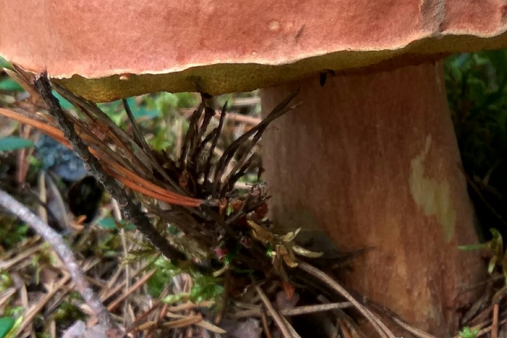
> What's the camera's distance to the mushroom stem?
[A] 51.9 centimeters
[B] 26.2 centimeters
[B] 26.2 centimeters
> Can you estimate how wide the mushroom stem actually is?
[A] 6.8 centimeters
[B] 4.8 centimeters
[B] 4.8 centimeters
